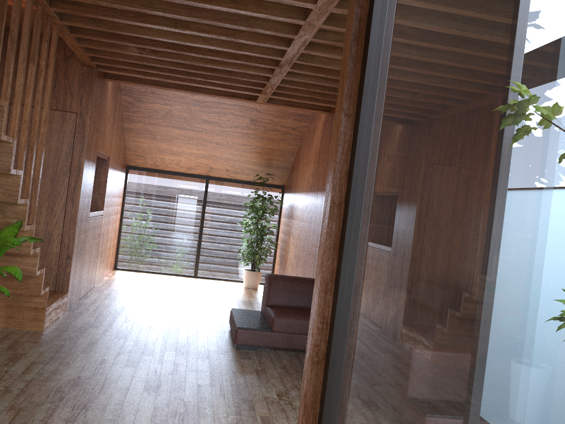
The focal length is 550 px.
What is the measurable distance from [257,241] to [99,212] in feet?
7.79

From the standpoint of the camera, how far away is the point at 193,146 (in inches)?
300

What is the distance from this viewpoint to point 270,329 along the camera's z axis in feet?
15.0

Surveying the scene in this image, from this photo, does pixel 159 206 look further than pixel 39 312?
Yes

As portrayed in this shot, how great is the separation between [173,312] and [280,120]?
2867 millimetres

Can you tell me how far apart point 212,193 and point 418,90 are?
6897 mm

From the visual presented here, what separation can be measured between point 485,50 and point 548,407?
0.74 metres

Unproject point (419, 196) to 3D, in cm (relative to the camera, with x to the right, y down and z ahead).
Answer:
(36, -4, 145)

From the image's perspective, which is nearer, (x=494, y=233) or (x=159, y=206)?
(x=494, y=233)

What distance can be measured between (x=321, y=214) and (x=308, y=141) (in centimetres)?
153

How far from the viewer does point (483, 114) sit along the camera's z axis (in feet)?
3.83

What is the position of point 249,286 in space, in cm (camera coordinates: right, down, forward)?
(-48, 106, 784)

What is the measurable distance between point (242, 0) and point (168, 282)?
16.7 feet

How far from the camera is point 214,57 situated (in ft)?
13.8

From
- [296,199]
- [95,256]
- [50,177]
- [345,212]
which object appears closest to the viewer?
[345,212]

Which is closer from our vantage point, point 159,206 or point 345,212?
point 345,212

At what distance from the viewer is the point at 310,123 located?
6943 mm

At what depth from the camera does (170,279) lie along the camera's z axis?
7802 mm

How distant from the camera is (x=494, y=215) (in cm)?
108

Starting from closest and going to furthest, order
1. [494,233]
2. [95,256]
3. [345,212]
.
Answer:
[494,233]
[345,212]
[95,256]

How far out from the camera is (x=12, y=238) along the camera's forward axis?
3152 mm

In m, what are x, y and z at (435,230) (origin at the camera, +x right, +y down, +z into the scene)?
(0.37, 0.04, 1.33)

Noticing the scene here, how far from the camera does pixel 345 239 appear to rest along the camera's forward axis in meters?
2.00
